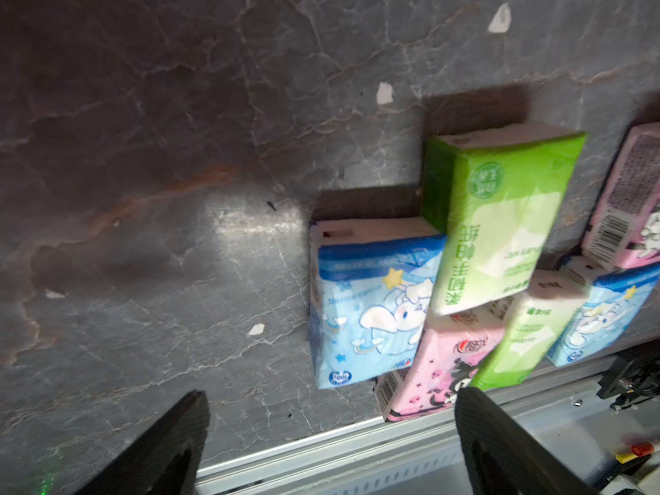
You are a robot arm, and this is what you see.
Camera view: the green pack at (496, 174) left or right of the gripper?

That's right.

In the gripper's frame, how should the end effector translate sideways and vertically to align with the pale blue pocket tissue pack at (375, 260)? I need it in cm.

Move the gripper 1.6cm right and 3.5cm up.

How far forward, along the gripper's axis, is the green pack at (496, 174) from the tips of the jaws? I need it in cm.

About 3.7cm along the axis.

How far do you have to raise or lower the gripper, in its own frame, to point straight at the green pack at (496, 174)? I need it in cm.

Approximately 6.5cm up.

